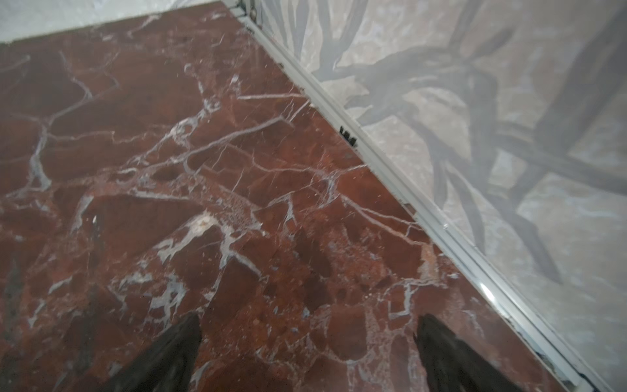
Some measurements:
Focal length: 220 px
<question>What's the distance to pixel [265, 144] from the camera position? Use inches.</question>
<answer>9.6 inches from the camera.</answer>
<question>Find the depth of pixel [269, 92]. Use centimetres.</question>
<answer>28.1 centimetres from the camera.</answer>
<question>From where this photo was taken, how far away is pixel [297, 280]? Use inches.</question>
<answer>7.3 inches.</answer>
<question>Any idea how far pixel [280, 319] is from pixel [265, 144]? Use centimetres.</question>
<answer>Roughly 16.2 centimetres.</answer>
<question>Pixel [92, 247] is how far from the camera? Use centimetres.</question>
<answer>That's 17.8 centimetres.</answer>
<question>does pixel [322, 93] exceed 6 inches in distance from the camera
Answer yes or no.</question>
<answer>yes</answer>
